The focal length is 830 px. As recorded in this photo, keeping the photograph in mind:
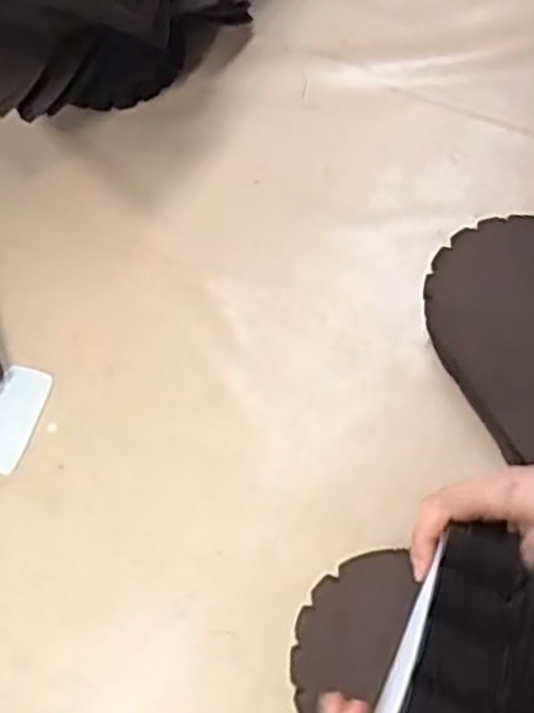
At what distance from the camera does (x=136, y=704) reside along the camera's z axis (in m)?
0.693

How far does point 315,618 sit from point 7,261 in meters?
0.465

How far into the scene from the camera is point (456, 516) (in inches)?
19.50

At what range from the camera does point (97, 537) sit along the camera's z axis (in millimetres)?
755

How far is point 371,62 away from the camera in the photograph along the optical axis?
2.921 ft

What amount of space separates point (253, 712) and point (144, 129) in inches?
22.86

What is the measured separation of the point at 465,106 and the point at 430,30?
0.117 meters

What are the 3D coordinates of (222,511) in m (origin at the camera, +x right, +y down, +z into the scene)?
(-0.036, 0.133, 0.746)

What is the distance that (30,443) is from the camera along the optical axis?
799mm

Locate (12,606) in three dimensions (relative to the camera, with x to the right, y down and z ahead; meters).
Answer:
(-0.209, 0.206, 0.743)

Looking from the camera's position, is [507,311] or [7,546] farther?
[7,546]

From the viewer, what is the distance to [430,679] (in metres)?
0.415

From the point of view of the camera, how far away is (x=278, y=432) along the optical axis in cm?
75.8

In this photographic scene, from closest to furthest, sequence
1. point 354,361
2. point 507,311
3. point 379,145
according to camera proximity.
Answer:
1. point 507,311
2. point 354,361
3. point 379,145

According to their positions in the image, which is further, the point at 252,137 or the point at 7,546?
the point at 252,137

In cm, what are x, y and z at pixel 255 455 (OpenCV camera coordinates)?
(-0.8, 8.6, 75.6)

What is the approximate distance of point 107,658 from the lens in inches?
27.99

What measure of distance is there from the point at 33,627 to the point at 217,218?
405 millimetres

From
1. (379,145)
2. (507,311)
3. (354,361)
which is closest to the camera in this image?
(507,311)

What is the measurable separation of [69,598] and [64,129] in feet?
1.612

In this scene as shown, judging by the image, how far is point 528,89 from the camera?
2.747 feet

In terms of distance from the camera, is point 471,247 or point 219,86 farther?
point 219,86

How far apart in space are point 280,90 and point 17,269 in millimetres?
331
